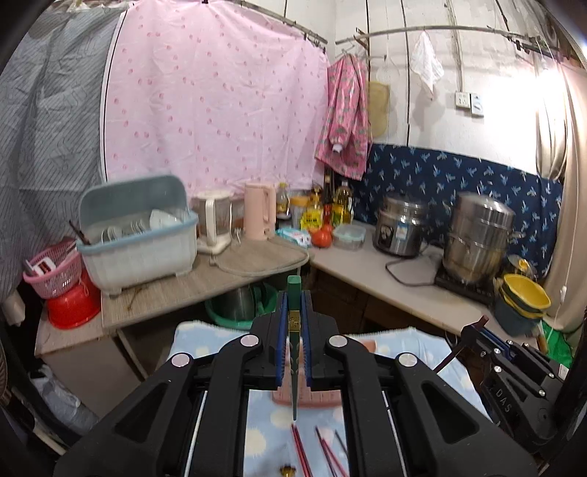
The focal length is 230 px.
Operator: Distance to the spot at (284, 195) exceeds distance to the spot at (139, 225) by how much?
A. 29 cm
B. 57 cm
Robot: B
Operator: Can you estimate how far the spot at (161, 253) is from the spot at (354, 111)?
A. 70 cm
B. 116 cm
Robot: B
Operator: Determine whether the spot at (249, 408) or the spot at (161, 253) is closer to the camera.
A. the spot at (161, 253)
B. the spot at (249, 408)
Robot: B
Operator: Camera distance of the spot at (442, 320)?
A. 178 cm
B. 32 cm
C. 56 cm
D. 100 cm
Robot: C
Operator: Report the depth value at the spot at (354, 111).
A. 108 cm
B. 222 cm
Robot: A
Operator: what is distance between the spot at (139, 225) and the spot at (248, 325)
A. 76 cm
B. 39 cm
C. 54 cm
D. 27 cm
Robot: C
